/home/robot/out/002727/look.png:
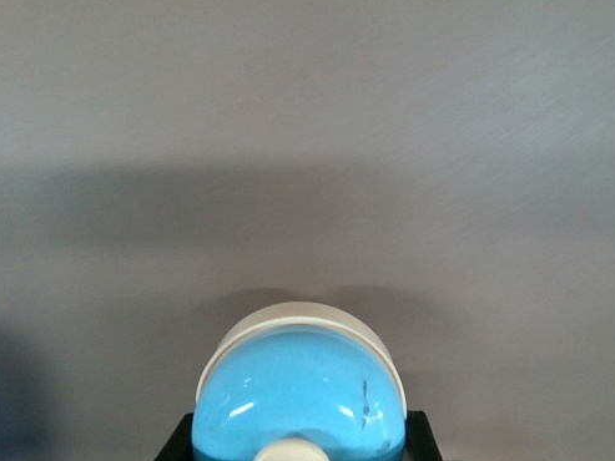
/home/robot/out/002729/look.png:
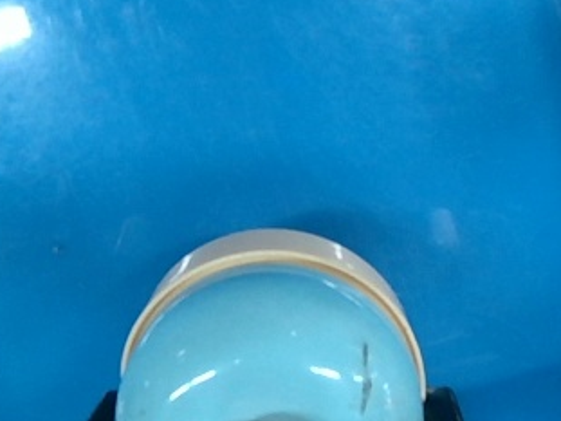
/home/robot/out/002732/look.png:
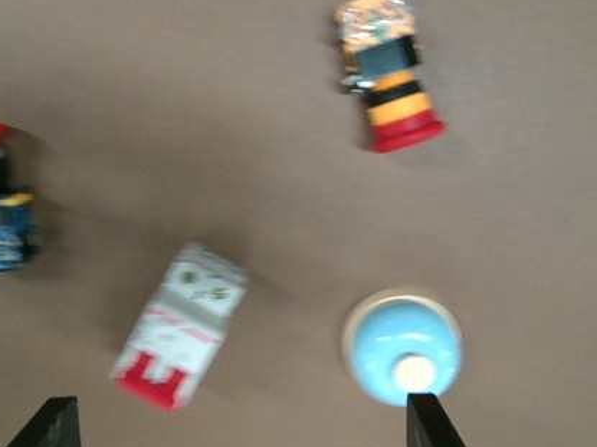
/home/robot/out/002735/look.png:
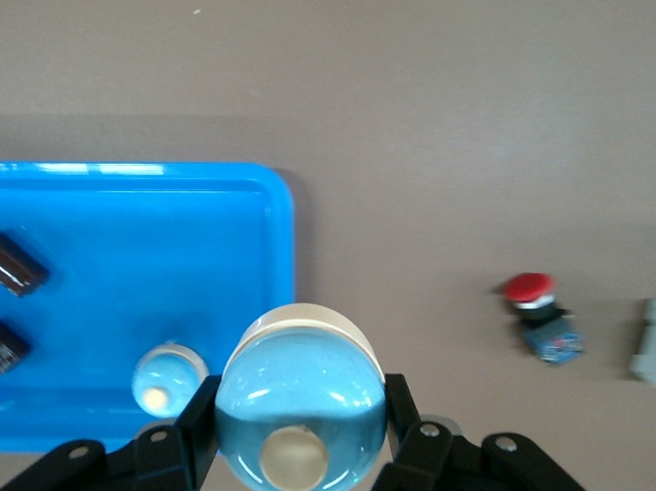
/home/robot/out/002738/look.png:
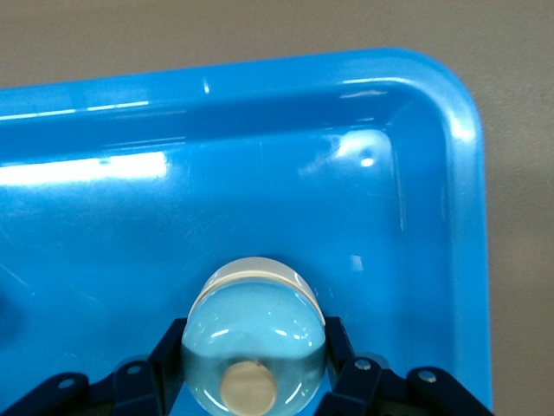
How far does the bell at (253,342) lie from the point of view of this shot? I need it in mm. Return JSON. {"answer_mm": 117}
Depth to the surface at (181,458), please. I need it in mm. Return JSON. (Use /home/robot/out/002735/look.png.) {"answer_mm": 101}
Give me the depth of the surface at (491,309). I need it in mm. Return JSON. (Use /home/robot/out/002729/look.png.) {"answer_mm": 174}
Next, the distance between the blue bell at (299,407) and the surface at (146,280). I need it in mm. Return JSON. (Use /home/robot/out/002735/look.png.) {"answer_mm": 296}
